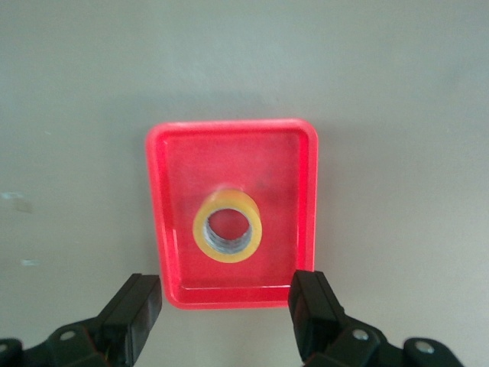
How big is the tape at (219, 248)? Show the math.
Real size: about 12.0 cm
Edge pixels: (227, 189), (227, 262)
Apparent size = 262 - 189 = 73 px
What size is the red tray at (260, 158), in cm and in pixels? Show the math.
Real size: about 26.3 cm
Edge pixels: (154, 216), (314, 211)
Apparent size = sqrt((314 - 154)^2 + (216 - 211)^2) = 160 px
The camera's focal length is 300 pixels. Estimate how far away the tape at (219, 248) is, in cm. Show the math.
Distance from the camera = focal length * real size / apparent size = 300 * 12.0 / 73 = 49.3 cm
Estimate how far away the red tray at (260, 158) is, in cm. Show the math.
Distance from the camera = focal length * real size / apparent size = 300 * 26.3 / 160 = 49.3 cm
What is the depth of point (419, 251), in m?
0.532
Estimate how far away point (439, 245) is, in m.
0.528
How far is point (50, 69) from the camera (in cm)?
45.0
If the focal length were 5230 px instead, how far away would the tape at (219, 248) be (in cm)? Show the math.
Distance from the camera = focal length * real size / apparent size = 5230 * 12.0 / 73 = 859.7 cm
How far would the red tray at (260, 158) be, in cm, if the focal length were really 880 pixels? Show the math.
Distance from the camera = focal length * real size / apparent size = 880 * 26.3 / 160 = 144.7 cm
